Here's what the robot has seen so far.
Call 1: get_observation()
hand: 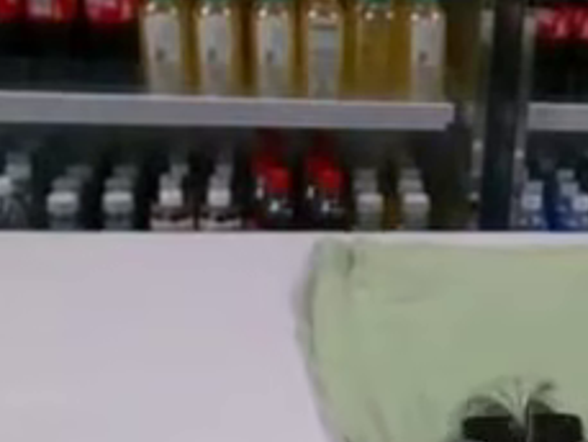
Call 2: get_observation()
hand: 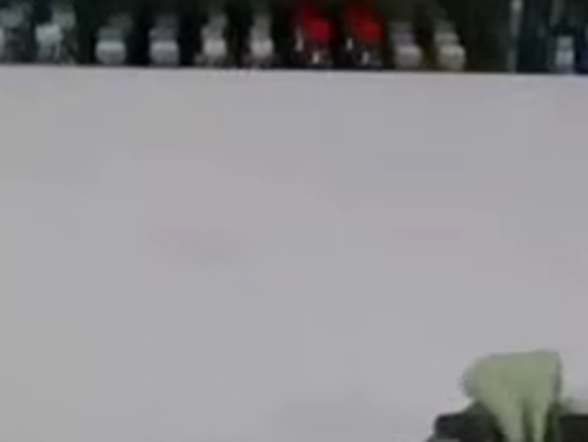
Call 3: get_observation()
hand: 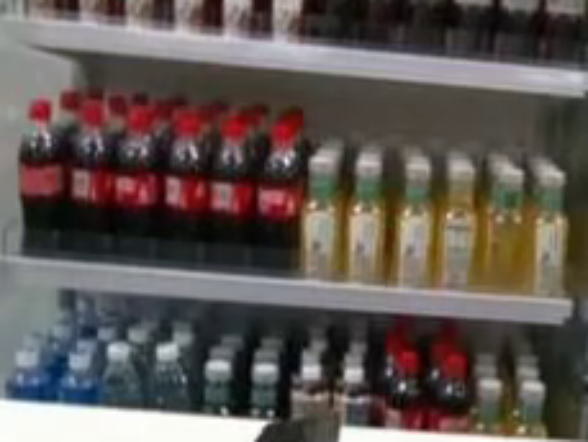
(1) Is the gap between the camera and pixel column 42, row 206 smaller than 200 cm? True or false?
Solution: true
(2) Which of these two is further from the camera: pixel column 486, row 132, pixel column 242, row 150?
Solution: pixel column 486, row 132
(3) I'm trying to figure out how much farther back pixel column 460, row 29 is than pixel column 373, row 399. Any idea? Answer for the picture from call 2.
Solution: around 109.9 cm
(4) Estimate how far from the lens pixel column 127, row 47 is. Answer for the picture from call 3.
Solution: around 133.5 cm
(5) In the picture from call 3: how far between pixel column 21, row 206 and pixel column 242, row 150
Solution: around 34.5 cm
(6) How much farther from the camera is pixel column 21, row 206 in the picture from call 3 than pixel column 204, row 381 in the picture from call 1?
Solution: 101.8 cm
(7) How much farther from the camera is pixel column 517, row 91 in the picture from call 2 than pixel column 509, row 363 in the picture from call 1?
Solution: 14.7 cm
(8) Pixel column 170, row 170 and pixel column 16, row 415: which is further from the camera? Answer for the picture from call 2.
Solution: pixel column 170, row 170
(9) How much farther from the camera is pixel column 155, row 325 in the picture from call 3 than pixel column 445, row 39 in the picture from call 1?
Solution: 26.7 cm
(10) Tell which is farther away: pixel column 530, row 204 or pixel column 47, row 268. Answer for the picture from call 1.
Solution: pixel column 530, row 204
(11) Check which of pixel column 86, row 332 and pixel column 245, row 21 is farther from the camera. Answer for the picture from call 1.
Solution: pixel column 245, row 21
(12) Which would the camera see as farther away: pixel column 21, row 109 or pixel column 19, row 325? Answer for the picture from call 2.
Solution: pixel column 21, row 109
